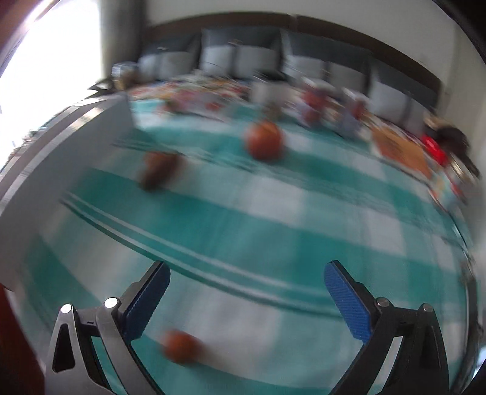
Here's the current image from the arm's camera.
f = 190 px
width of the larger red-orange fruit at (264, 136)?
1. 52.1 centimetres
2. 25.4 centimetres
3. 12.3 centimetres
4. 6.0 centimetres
4.
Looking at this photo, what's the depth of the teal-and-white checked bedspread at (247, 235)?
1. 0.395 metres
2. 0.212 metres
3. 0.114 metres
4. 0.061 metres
2.
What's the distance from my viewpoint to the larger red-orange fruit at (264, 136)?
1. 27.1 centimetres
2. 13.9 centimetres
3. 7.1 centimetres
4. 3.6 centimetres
1.
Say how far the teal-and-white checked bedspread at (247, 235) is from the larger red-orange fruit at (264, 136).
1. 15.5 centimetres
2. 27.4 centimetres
1.
